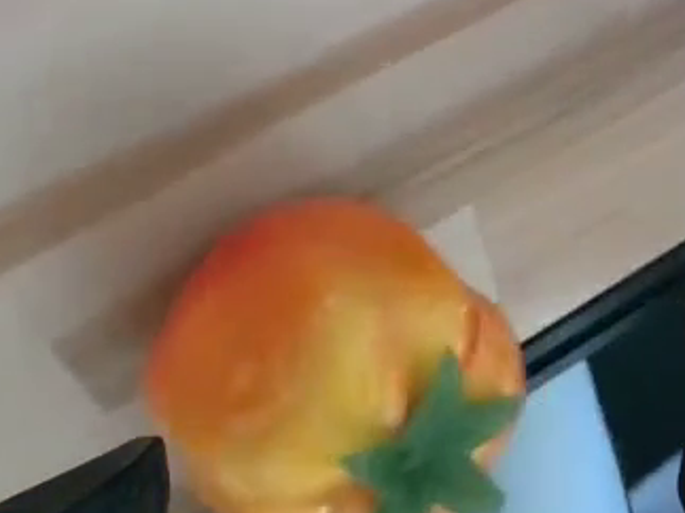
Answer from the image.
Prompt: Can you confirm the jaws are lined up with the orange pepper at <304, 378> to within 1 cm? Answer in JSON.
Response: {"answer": false}

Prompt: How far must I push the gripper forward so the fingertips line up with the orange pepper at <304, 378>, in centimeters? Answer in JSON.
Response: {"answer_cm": 1.4}

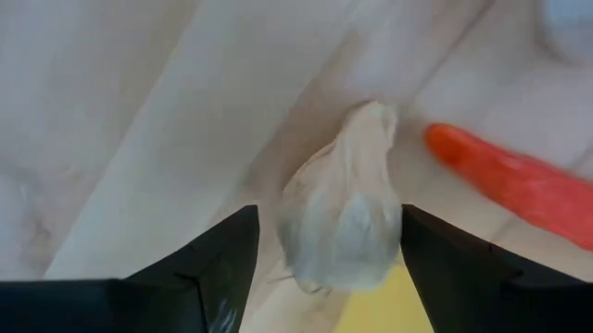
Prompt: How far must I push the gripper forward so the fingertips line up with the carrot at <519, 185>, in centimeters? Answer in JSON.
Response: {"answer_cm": 0.5}

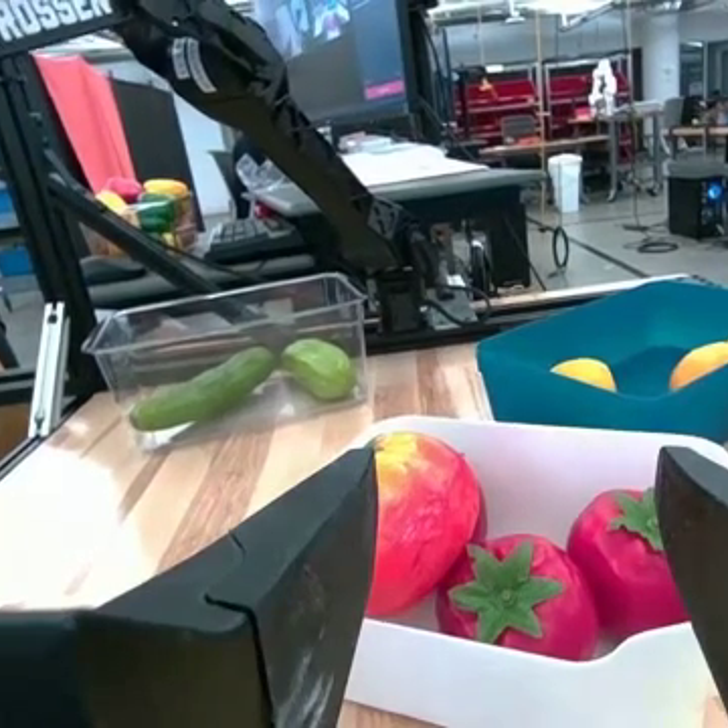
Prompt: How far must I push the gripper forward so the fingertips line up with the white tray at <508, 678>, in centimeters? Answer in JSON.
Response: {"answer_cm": 9.0}

